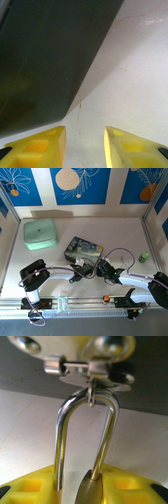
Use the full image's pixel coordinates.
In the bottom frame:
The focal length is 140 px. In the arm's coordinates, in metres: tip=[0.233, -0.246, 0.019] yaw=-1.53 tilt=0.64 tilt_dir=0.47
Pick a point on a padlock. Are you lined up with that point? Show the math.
Padlock: pixel (89, 491)
Where the gripper would land, going straight down: (83, 468)
Error right in the picture ≈ 0.010 m
Error up in the picture ≈ -0.007 m
Picture right, in the arm's axes = (cos(yaw), sin(yaw)) = (cos(-1.53), sin(-1.53)) = (0.041, -0.999)
Picture up, in the arm's axes = (-sin(yaw), cos(yaw)) = (0.999, 0.041)
Move = error right × picture right + error up × picture up = 0.010 × (0.041, -0.999) + (-0.007) × (0.999, 0.041) = (-0.007, -0.010) m
Goal = tip + move = (0.233, -0.246) + (-0.007, -0.010) = (0.226, -0.256) m
Distance to move = √((-0.007)² + (-0.010)²) = 0.012 m
Lined up (within 0.02 m)? 0.012 < 0.02, so yes
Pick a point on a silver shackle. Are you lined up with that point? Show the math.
Silver shackle: pixel (60, 441)
Where the gripper would land, going straight down: (83, 468)
Error right in the picture ≈ 0.002 m
Error up in the picture ≈ 0.021 m
Picture right, in the arm's axes = (cos(yaw), sin(yaw)) = (cos(-1.53), sin(-1.53)) = (0.041, -0.999)
Picture up, in the arm's axes = (-sin(yaw), cos(yaw)) = (0.999, 0.041)
Move = error right × picture right + error up × picture up = 0.002 × (0.041, -0.999) + 0.021 × (0.999, 0.041) = (0.021, -0.001) m
Goal = tip + move = (0.233, -0.246) + (0.021, -0.001) = (0.254, -0.247) m
Distance to move = √(0.021² + (-0.001)²) = 0.021 m
Lined up (within 0.02 m)? 0.021 ≥ 0.02, so no
